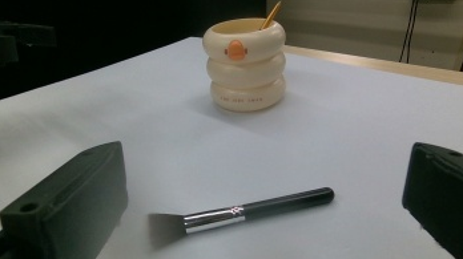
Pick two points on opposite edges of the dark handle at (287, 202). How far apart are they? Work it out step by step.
True span ≈ 7.3 cm
Edges: (244, 212), (333, 193)
Span in the image = √((333 - 244)² + (212 - 193)²) = 91 px
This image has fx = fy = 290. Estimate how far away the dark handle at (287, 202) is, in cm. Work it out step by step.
Distance = focal length × true span / span in the image = 290 × 7.3 / 91 = 23.3 cm
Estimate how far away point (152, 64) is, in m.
0.588
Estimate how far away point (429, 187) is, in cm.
7.6
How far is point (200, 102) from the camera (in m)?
0.410
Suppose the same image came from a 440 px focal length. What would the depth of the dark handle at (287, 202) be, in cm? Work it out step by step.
Distance = focal length × true span / span in the image = 440 × 7.3 / 91 = 35.3 cm
